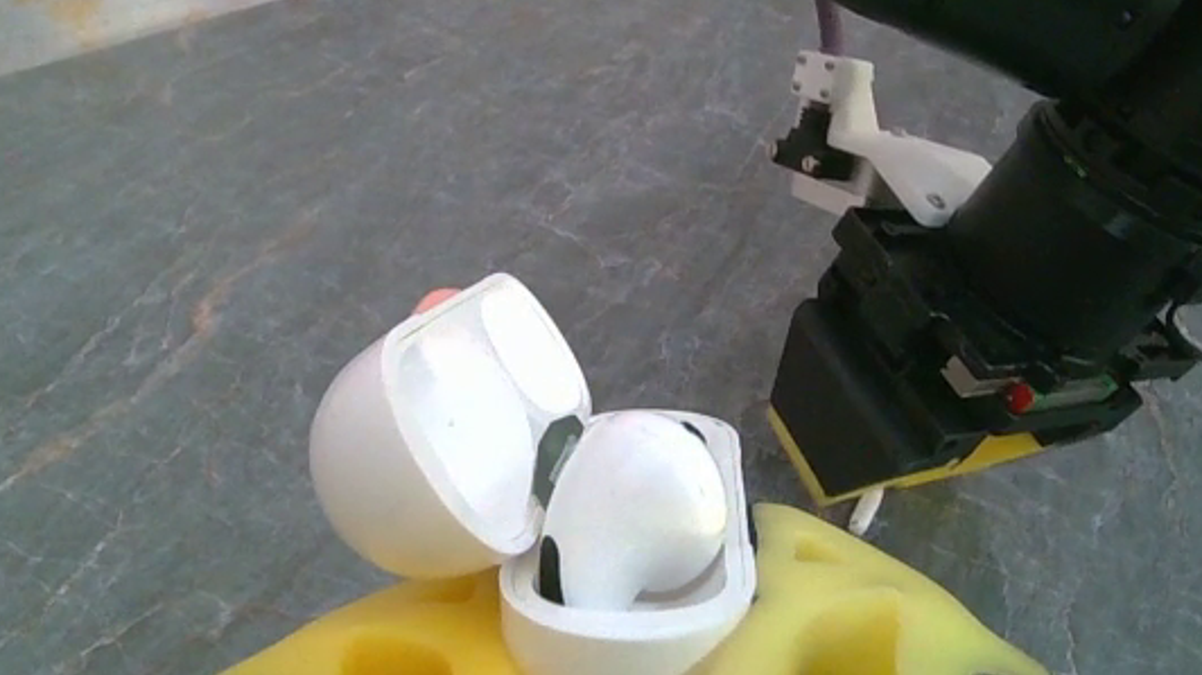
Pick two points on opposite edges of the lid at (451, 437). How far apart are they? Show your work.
Actual size ≈ 2.1 cm
Opposite edges: (395, 328), (512, 555)
Size in pixels = √((512 − 395)² + (555 − 328)²) = 255 px
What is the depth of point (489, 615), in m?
0.07
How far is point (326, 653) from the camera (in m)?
0.07
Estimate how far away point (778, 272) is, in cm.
40.8
